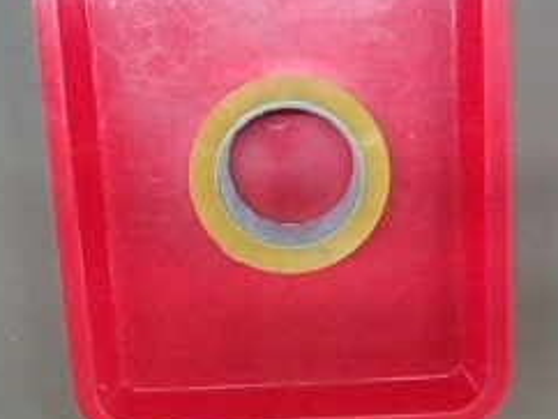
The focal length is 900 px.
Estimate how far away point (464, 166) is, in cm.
53.6
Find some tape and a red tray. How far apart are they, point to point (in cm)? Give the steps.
Tape: pixel (266, 245), depth ≈ 50.1 cm
Red tray: pixel (277, 56), depth ≈ 53.0 cm
Difference across the image ≈ 11.1 cm
Depth difference = 53.0 - 50.1 = 2.9 cm
Straight-line distance = √(difference across the image² + depth difference²) = √(11.1² + 2.9²) = 11.5 cm
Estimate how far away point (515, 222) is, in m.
0.549
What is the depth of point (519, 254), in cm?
55.2
